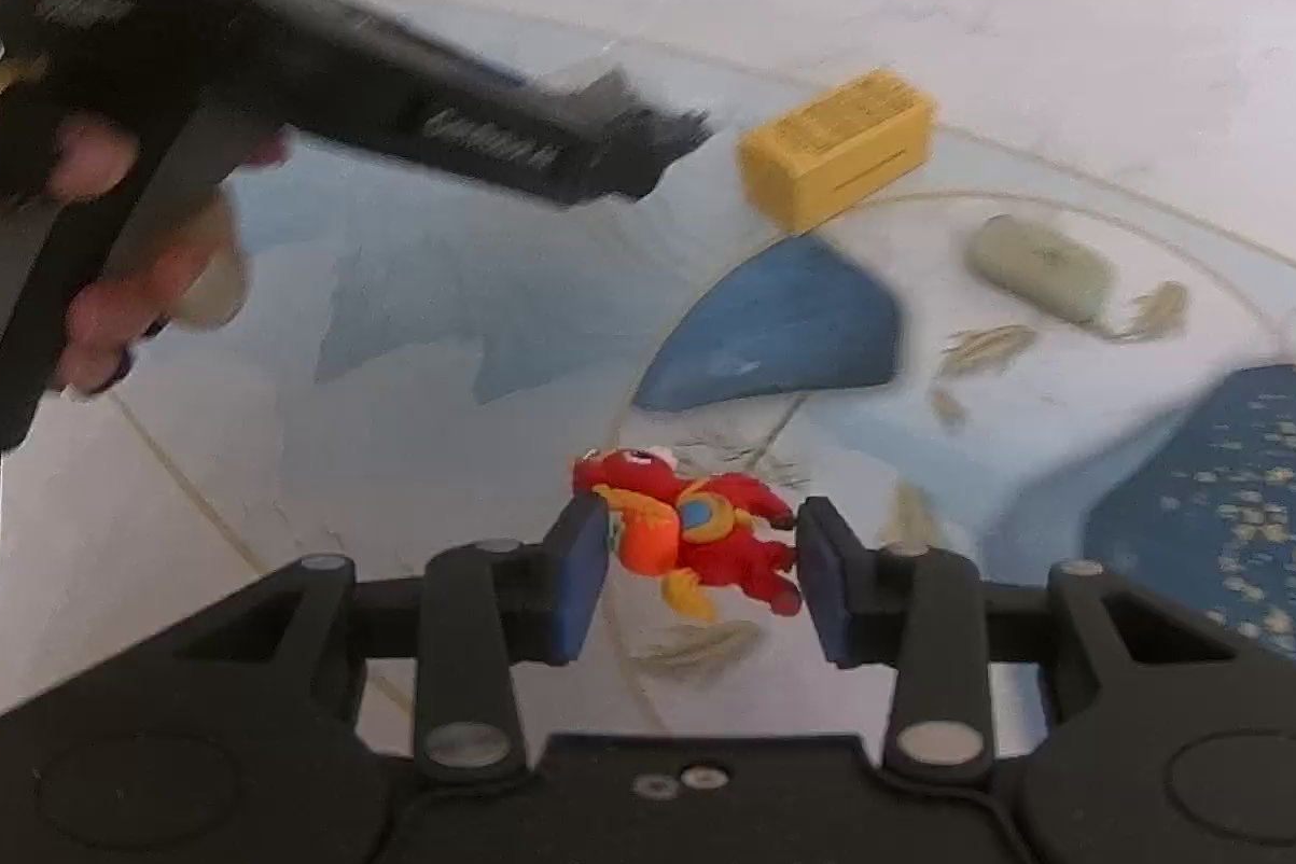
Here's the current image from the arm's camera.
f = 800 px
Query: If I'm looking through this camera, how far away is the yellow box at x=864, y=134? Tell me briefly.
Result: In this image, the depth of the yellow box at x=864, y=134 is roughly 11.0 inches.
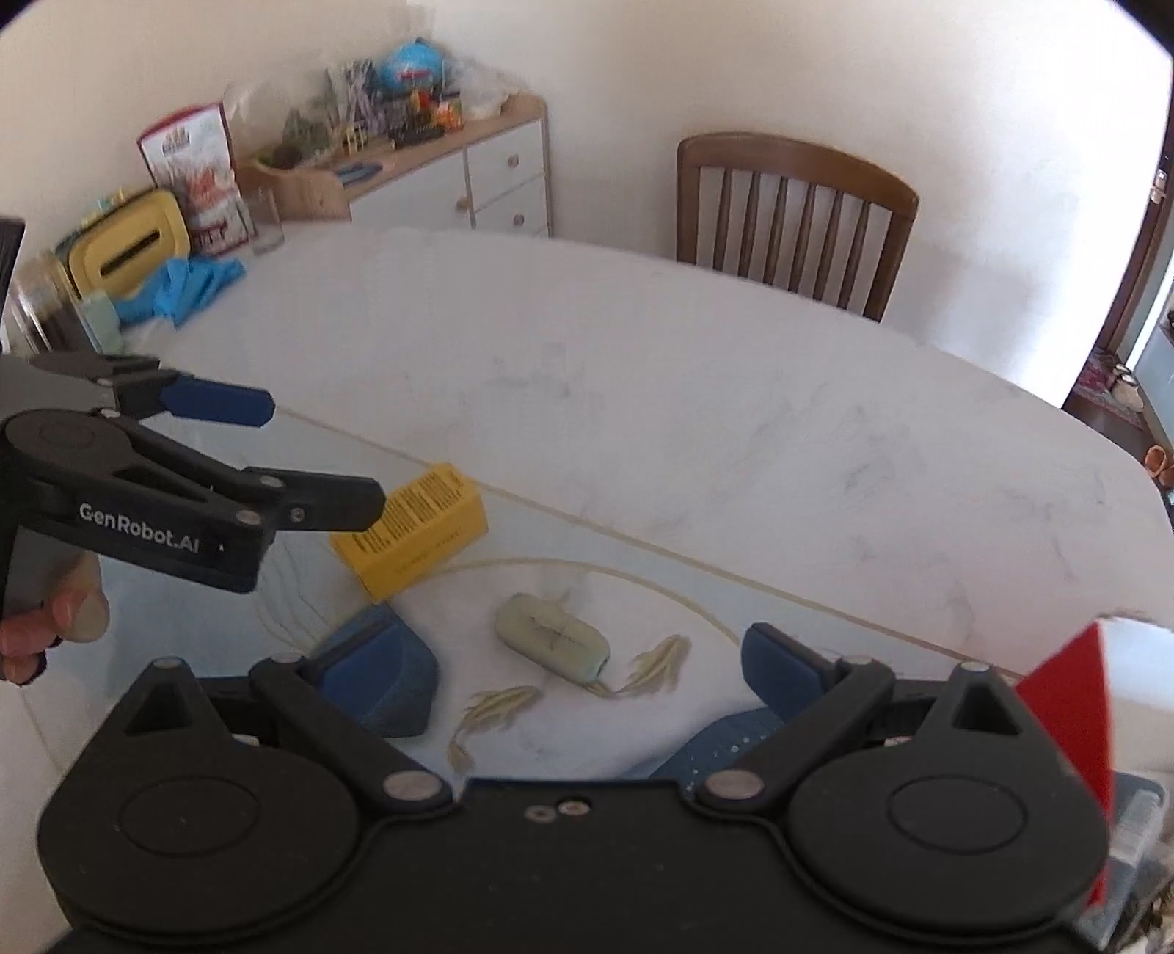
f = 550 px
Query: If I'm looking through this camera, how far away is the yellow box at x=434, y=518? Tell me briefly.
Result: In this image, the depth of the yellow box at x=434, y=518 is roughly 9.8 inches.
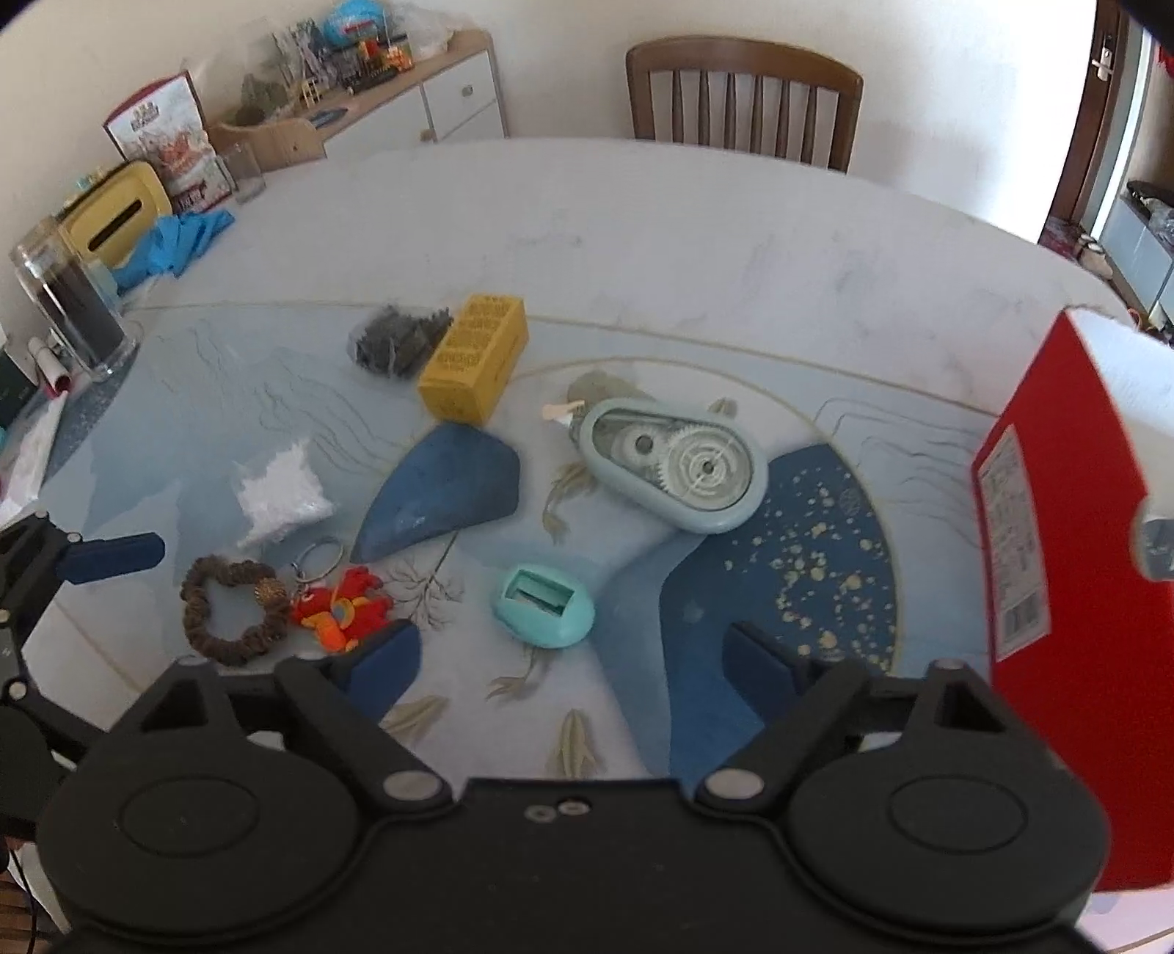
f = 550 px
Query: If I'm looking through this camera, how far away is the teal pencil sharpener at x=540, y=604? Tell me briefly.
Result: In this image, the depth of the teal pencil sharpener at x=540, y=604 is roughly 8.1 inches.
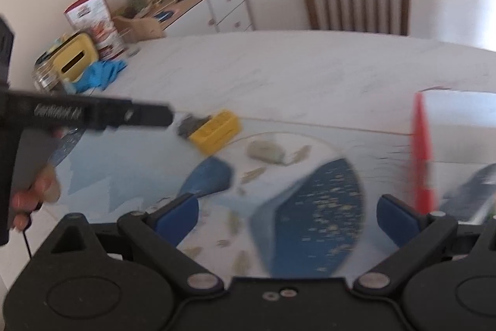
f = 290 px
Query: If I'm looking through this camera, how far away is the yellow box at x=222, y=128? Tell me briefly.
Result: In this image, the depth of the yellow box at x=222, y=128 is roughly 16.6 inches.
